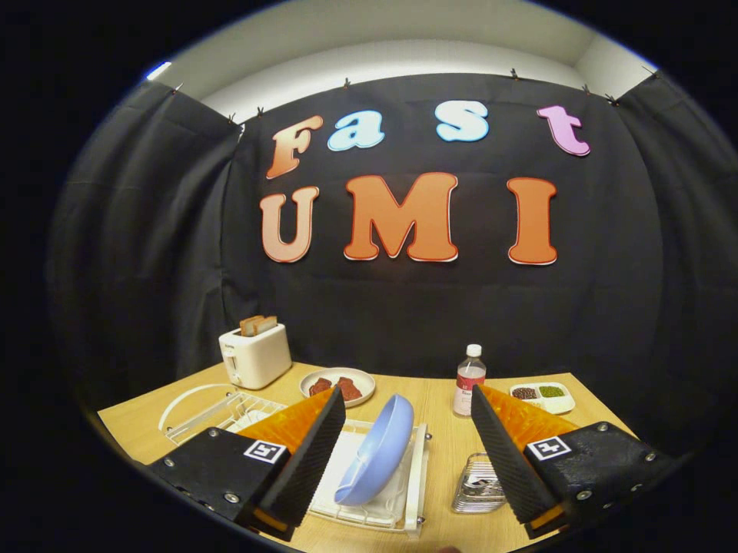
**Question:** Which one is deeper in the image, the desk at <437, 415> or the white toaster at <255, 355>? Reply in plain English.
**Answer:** Out of the white toaster at <255, 355> and the desk at <437, 415>, the one further from the camera is the white toaster.

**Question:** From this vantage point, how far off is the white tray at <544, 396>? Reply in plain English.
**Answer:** The white tray at <544, 396> appears at a camera distance of 39.7 cm.

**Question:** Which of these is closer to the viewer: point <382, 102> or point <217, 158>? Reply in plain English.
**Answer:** Weighing point <382, 102> against point <217, 158> for camera distance, the nearer is point <382, 102>.

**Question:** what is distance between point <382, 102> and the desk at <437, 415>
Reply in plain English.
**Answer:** Measured in 3D, the distance from point <382, 102> to the desk at <437, 415> is 113.1 cm.

